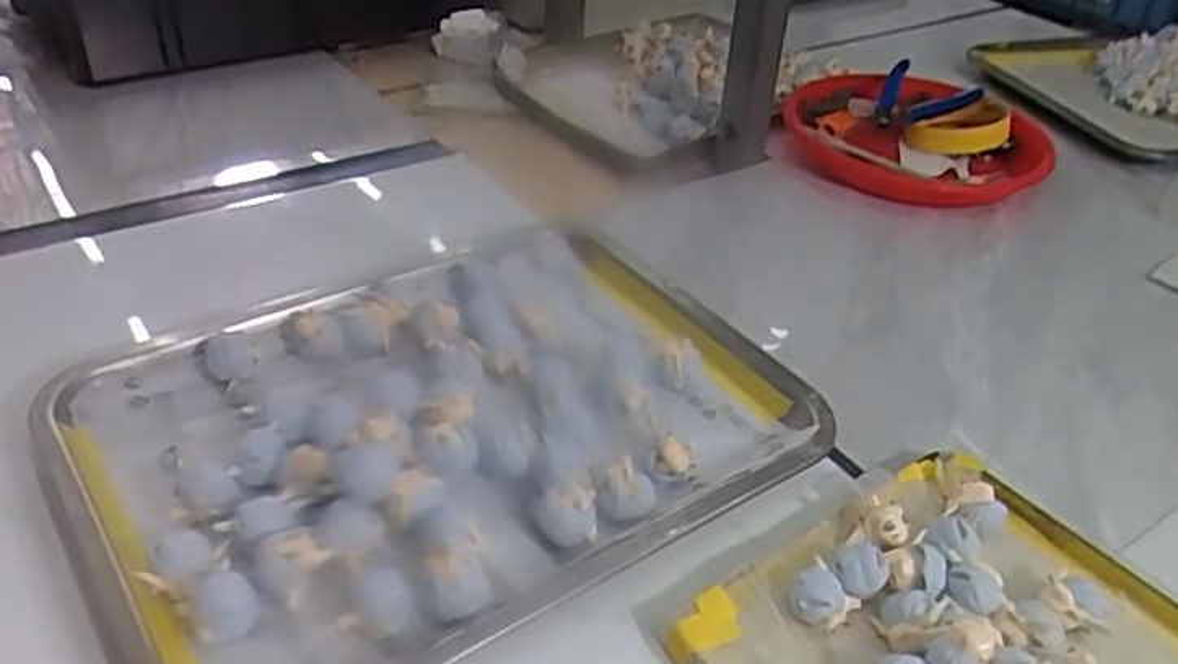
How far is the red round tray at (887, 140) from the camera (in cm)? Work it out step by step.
Edge pixels: (780, 111), (1055, 167)
Real size: about 24.0 cm
Apparent size = sqrt((1055 - 780)^2 + (167 - 111)^2) = 281 px
Focal length: about 940 px
Depth = focal length * real size / apparent size = 940 * 24.0 / 281 = 80.3 cm
